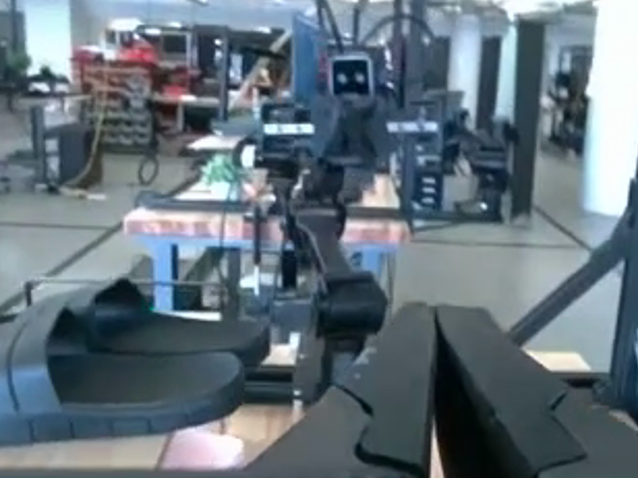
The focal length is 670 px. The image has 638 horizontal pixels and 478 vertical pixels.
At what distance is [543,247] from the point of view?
172.09 inches

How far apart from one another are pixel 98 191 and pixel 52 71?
0.93 m

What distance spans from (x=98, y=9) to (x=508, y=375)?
5427 millimetres

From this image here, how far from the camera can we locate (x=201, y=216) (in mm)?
1924

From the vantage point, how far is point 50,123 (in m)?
4.99

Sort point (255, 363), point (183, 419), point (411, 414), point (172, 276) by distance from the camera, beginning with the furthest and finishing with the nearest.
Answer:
1. point (172, 276)
2. point (255, 363)
3. point (183, 419)
4. point (411, 414)

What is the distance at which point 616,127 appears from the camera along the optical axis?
14.486 feet

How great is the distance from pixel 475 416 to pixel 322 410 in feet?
0.07

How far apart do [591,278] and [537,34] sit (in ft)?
13.09

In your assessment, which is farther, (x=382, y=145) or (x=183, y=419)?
(x=382, y=145)

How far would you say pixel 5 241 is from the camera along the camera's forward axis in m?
4.33

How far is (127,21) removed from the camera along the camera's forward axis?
498.4 centimetres

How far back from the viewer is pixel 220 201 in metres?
2.04

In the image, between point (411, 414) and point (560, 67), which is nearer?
point (411, 414)

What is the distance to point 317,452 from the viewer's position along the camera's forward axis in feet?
0.20

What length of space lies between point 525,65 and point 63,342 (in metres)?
4.36

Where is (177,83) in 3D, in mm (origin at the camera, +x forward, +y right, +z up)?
(5058, -1039, 1154)

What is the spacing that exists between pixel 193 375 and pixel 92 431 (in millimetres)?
79

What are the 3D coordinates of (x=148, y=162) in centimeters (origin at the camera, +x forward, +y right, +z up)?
(518.3, -127.4, 58.1)

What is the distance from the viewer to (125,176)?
5.34m

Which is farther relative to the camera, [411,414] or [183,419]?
[183,419]

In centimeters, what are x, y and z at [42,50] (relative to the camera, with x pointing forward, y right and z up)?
(507.3, -201.5, 138.7)

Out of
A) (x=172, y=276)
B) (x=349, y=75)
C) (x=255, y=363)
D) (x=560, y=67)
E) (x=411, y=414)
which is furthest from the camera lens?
(x=560, y=67)
